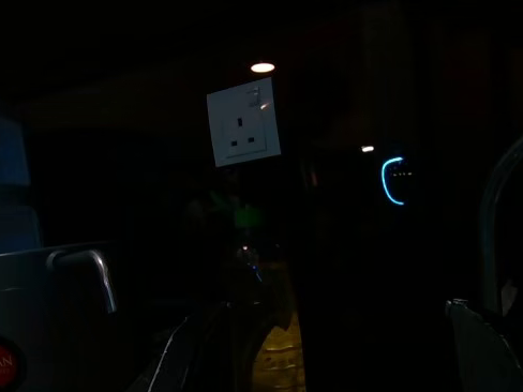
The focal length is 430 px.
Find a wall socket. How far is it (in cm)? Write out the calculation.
Pixel: (242, 118)
Edges: (238, 85), (248, 160)
Size in pixels = √((248 - 238)² + (160 - 85)²) = 76 px
True size ≈ 8.0 cm
Distance from the camera = focal length · true size / size in pixels = 430 · 8.0 / 76 = 45.3 cm
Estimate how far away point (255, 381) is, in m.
0.438
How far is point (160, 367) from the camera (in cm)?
7.4
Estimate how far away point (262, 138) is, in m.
0.461
